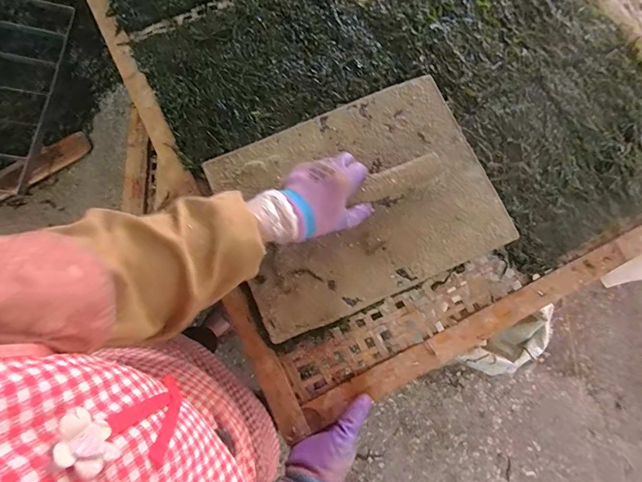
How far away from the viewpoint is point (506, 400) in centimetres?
133.3

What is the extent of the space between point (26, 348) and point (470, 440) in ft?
4.70

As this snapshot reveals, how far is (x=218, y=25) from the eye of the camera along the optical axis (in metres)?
0.58

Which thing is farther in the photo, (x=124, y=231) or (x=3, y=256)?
(x=124, y=231)

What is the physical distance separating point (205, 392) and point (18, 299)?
251 millimetres

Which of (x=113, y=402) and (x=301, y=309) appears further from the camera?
(x=301, y=309)

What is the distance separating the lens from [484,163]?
0.54m

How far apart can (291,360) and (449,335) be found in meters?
0.22

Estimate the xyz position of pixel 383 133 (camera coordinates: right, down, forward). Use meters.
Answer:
(0.092, -0.158, 0.530)

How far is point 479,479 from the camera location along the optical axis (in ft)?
4.18

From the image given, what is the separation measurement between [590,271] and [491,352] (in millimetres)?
619

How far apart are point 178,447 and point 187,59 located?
0.54 meters

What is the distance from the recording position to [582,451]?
1.31 meters

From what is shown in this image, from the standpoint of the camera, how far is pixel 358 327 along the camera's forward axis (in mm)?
500

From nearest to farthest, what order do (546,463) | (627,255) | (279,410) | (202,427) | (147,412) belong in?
(147,412), (202,427), (279,410), (627,255), (546,463)

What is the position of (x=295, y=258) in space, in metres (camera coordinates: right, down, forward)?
(-0.035, 0.023, 0.489)

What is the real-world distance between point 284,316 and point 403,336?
0.17 meters

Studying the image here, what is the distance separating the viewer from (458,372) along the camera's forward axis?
4.325ft

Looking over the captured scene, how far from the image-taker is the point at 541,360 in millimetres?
1357

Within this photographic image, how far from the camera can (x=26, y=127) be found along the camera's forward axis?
628 millimetres

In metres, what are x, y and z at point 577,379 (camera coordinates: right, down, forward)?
(0.949, 0.513, 1.348)

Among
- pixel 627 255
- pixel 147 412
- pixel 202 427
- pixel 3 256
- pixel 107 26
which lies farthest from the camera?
pixel 107 26

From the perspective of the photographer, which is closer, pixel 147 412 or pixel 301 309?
pixel 147 412
